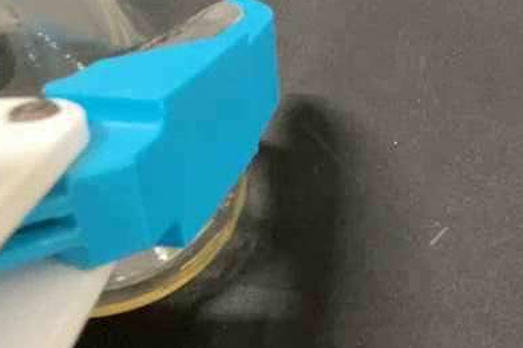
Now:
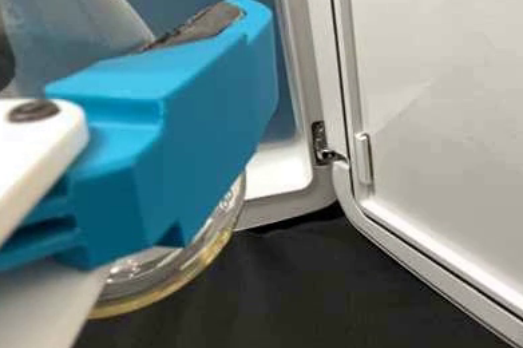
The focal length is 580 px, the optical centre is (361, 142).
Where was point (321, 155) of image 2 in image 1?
out of view
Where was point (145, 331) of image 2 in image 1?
out of view
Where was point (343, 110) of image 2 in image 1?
out of view
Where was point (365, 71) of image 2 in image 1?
out of view
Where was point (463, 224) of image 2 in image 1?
out of view
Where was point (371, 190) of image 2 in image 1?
out of view
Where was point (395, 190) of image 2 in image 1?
out of view
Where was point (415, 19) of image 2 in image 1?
out of view
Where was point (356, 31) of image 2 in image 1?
out of view
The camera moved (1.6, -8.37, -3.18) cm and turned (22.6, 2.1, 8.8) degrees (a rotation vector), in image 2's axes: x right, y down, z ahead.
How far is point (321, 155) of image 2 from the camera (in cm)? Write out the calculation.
Same point in image 1: out of view, so can't triangulate
Depth by eye ≈ 39.7 cm
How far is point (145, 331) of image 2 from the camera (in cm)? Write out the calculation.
Same point in image 1: out of view, so can't triangulate
Depth by eye ≈ 35.2 cm
